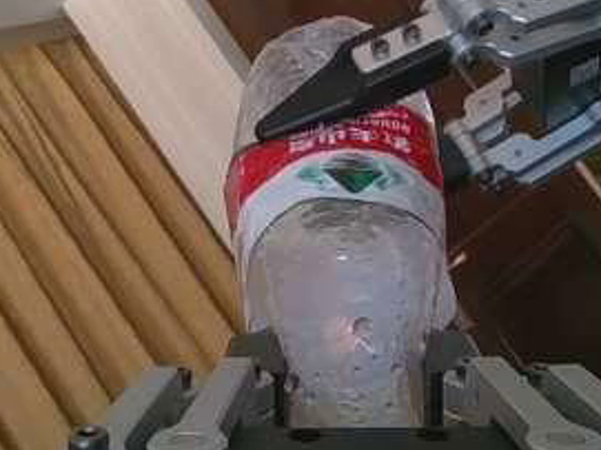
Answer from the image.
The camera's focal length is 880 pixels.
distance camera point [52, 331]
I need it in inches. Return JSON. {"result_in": 104.6}
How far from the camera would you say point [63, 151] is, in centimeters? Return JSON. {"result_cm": 302.9}
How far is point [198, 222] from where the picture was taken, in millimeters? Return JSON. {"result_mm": 3158}
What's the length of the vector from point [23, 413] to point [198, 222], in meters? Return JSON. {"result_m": 0.947}
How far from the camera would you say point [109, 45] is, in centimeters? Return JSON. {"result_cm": 268.9}
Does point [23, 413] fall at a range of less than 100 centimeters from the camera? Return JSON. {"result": false}
